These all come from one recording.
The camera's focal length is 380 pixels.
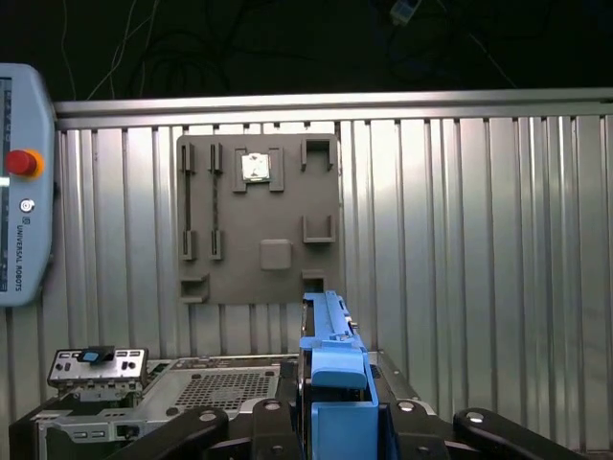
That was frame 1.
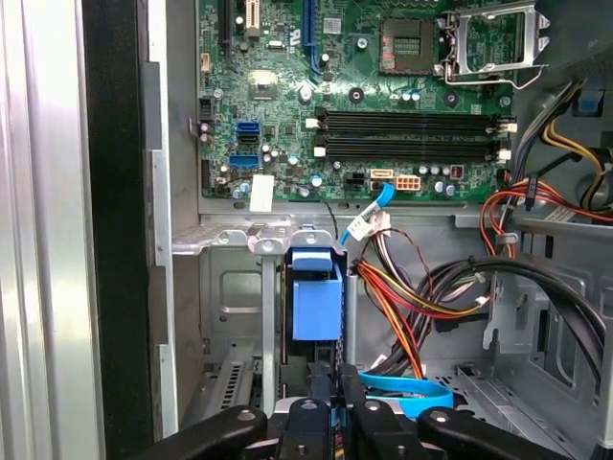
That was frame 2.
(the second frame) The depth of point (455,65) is 291mm.
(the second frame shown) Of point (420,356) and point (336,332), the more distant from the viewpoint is point (420,356).
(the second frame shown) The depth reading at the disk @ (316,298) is 164mm.
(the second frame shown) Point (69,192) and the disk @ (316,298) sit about 253mm from each other.
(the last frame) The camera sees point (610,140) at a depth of 317mm.
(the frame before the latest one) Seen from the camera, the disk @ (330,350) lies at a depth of 135mm.
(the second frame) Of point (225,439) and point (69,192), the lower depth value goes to point (225,439).
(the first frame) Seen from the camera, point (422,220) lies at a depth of 499mm.
